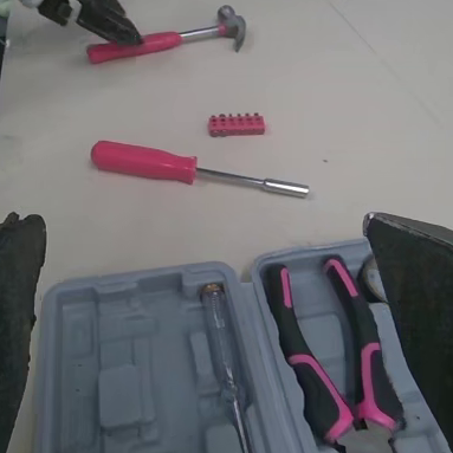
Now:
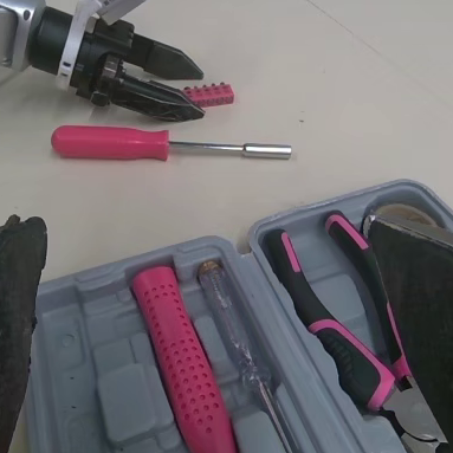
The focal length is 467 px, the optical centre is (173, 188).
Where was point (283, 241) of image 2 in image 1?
[281, 276]
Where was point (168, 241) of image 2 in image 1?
[179, 261]
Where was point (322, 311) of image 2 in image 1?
[302, 346]
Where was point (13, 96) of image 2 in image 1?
[67, 101]
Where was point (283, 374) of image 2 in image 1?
[255, 396]
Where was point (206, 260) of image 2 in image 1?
[210, 283]
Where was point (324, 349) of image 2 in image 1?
[297, 381]
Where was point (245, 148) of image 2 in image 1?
[265, 183]
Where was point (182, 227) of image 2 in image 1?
[196, 248]
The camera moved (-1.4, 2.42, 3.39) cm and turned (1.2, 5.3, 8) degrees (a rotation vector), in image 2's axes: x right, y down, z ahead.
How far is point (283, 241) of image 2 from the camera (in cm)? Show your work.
Same point in image 1: (281, 276)
Lens distortion: small
Corrected for the turn = (281, 276) rotated by (-1.2, -5.3, -8) degrees = (248, 272)
Parallax in x = 248 − 283 = -35 px
Pixels from centre = 248 − 173 = 75 px
Depth = (focal length × move right − pixels from centre × move ahead) / parallax = (467 × (-1.4) − 75 × 3.39) / (-35) = (-653.8 − 254.25) / (-35) = -908.05 / (-35) = 25.9 cm
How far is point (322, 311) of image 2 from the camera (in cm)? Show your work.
Same point in image 1: (302, 346)
Lens distortion: small
Corrected for the turn = (302, 346) rotated by (-1.2, -5.3, -8) degrees = (278, 337)
Parallax in x = 278 − 322 = -44 px
Pixels from centre = 278 − 173 = 105 px
Depth = (focal length × move right − pixels from centre × move ahead) / parallax = (467 × (-1.4) − 105 × 3.39) / (-44) = (-653.8 − 355.95) / (-44) = -1009.75 / (-44) = 22.9 cm
